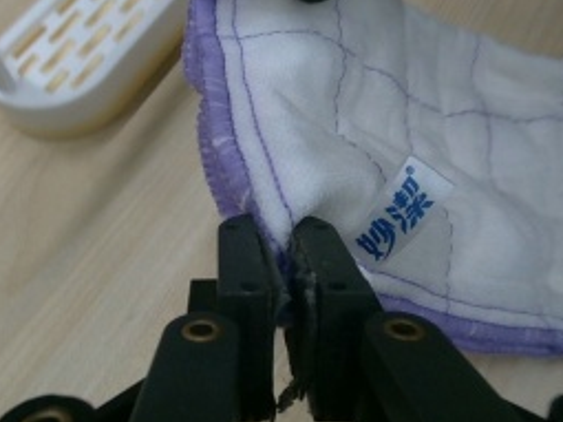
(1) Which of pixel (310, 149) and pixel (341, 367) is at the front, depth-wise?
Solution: pixel (341, 367)
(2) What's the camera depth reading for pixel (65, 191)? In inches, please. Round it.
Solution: 8
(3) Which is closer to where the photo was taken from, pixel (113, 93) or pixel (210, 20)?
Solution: pixel (210, 20)
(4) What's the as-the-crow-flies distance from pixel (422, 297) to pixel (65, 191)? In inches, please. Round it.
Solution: 6
